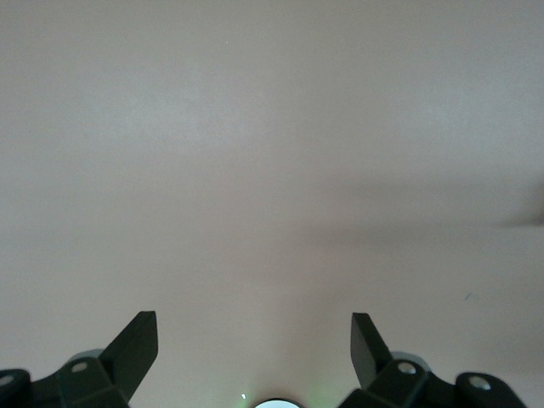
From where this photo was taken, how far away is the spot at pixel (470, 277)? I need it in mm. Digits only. 653
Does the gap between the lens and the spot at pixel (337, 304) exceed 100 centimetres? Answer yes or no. no
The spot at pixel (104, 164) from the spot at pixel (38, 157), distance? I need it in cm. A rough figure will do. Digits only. 13
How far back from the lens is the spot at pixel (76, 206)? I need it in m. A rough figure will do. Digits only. 0.65
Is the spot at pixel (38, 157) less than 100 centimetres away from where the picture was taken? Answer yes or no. yes
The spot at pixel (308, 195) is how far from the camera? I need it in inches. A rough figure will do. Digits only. 25
